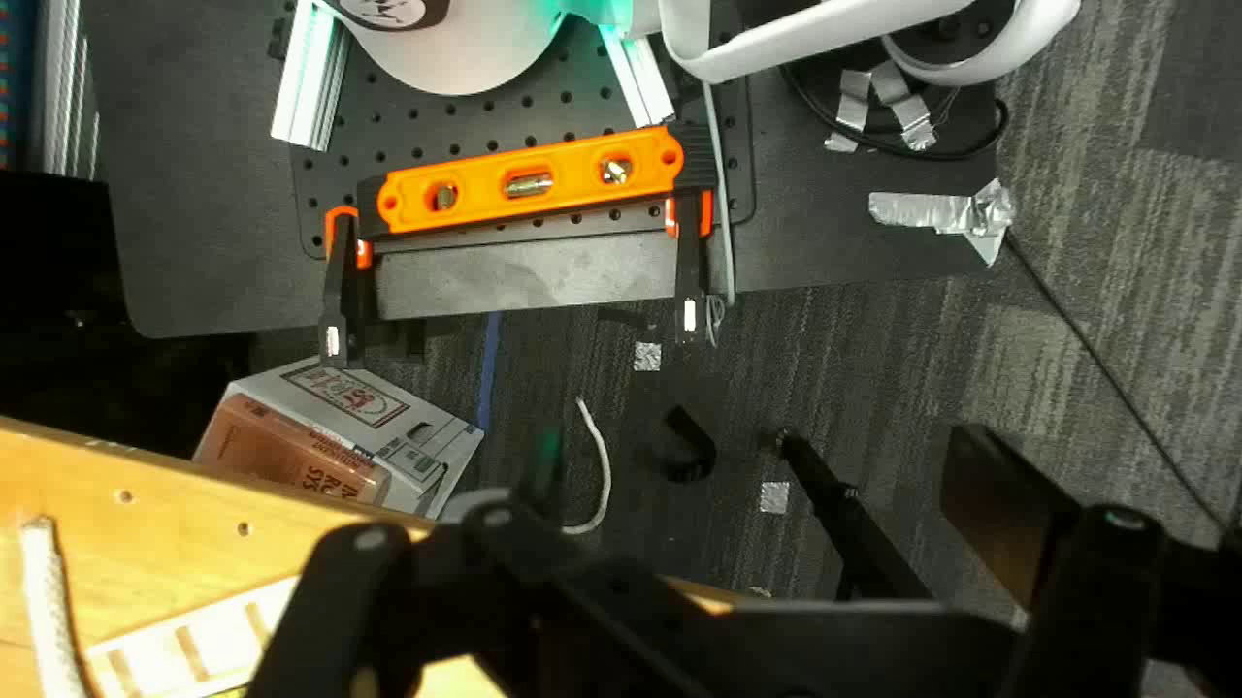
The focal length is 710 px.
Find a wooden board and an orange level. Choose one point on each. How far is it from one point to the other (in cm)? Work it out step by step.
Wooden board: pixel (179, 536), depth ~ 45.8 cm
Orange level: pixel (627, 166), depth ~ 44.6 cm
Difference across the image ~ 37.2 cm
Depth difference = 45.8 - 44.6 = 1.2 cm
Total distance = sqrt(difference across the image**2 + depth difference**2) = sqrt(37.2**2 + 1.2**2) = 37.2 cm
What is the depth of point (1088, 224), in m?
1.28
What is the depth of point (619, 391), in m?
1.38
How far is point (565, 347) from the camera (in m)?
1.38
